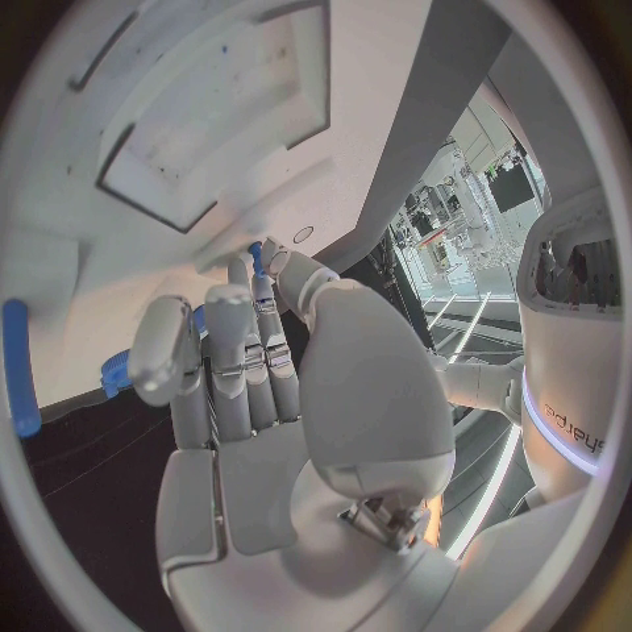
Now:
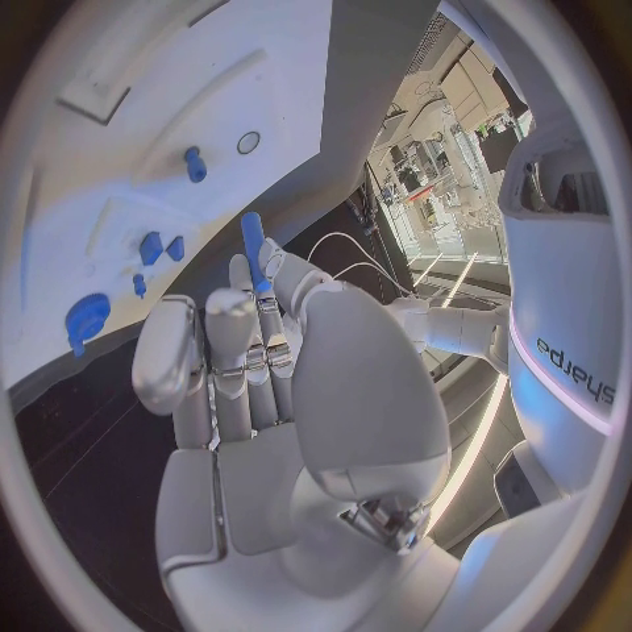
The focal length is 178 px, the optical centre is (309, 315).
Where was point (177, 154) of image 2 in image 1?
[241, 247]
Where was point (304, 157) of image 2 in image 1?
[342, 233]
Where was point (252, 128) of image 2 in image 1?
[309, 224]
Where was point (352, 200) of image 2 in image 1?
[372, 255]
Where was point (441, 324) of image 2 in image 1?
[459, 380]
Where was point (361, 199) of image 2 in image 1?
[381, 254]
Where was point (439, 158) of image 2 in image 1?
[450, 201]
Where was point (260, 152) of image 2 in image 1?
[310, 239]
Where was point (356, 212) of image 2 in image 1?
[375, 266]
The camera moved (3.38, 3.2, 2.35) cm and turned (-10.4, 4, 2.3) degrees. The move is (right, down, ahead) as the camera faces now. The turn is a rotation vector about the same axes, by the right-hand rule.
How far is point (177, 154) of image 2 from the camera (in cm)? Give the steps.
Same point in image 1: (241, 247)
Lens distortion: too large to triangulate
Estimated depth: about 8.5 cm
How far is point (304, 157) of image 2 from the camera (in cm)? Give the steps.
Same point in image 1: (342, 233)
Lens distortion: too large to triangulate
Estimated depth: about 20.5 cm
